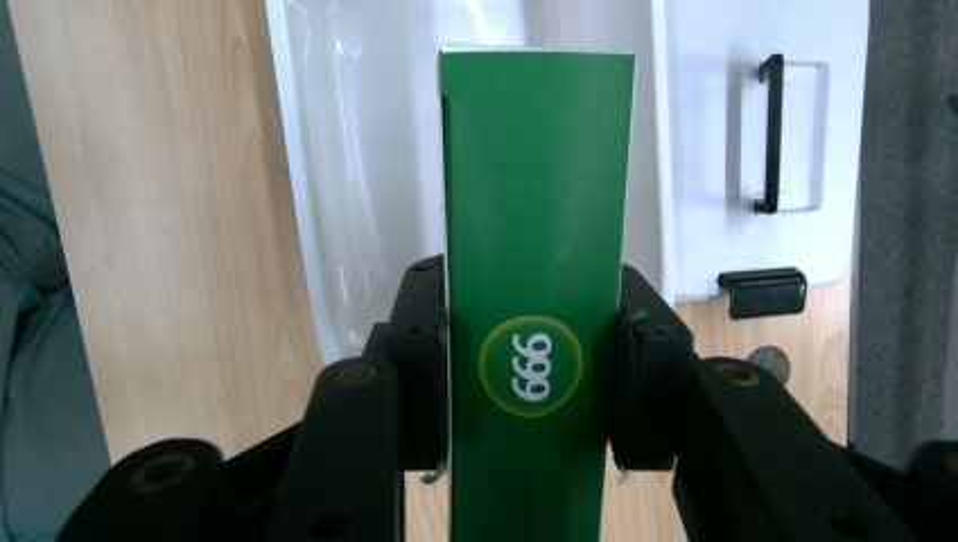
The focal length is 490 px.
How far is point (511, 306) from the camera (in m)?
0.08
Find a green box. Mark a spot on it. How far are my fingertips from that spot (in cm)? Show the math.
Where the fingertips would meet: pixel (516, 299), depth ≈ 11.2 cm
Green box: pixel (536, 105), depth ≈ 7.6 cm
Ahead = object depth − fingertip depth = 7.6 − 11.2 = -3.6 cm
Right of the fingertips ≈ 0.0 cm
Down from the fingertips ≈ -3.2 cm
Total distance = √(ahead² + right² + down²) = √((-3.6)² + 0.0² + (-3.2)²) = 4.8 cm
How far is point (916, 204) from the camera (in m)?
1.12
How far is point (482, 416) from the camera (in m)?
0.09
